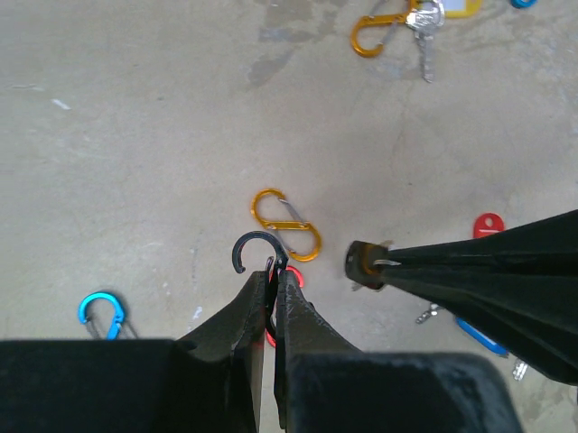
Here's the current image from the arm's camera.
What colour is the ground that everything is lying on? Grey
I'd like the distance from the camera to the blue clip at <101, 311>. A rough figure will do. 0.20 metres
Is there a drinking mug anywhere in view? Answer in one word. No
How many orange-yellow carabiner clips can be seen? There are two orange-yellow carabiner clips.
